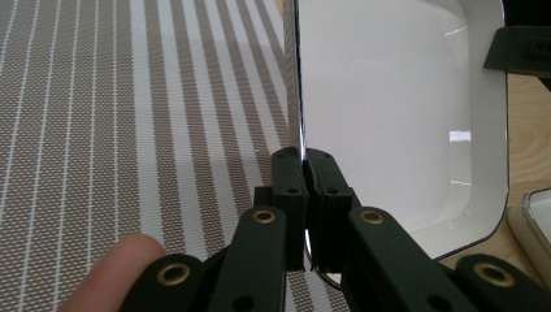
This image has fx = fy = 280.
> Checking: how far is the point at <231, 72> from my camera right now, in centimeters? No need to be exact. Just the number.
24
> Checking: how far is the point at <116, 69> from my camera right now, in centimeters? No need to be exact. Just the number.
20
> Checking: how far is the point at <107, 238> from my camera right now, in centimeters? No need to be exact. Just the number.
15
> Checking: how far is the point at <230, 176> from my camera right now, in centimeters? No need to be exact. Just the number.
19
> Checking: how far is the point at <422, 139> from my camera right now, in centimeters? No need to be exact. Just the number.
17
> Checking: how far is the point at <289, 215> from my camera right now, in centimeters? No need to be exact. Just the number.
8
